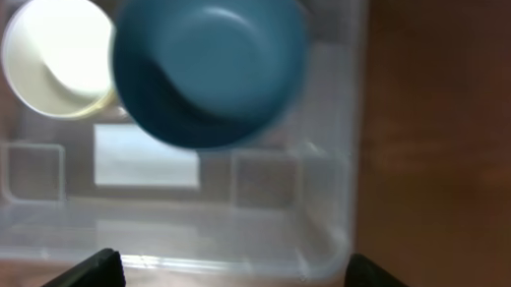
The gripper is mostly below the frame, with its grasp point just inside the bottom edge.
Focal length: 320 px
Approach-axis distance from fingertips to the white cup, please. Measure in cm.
29 cm
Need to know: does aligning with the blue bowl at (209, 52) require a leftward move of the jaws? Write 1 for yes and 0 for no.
1
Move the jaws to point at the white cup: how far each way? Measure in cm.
19 cm to the left / 5 cm up
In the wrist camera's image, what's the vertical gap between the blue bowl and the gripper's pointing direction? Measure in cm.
4 cm up
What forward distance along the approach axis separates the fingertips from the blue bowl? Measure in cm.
27 cm
